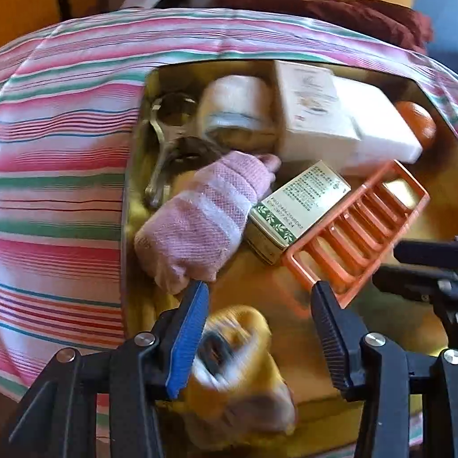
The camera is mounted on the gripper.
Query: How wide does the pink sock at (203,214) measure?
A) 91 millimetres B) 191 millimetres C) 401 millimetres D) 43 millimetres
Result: D)
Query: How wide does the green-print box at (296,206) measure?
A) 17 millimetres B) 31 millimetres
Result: B)
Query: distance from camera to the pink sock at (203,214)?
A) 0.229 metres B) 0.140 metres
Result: B)
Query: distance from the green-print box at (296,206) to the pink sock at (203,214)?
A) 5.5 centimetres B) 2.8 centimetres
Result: A)
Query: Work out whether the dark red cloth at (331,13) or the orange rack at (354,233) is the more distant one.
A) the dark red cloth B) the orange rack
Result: A)
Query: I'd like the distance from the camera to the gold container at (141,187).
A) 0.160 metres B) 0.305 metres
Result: A)
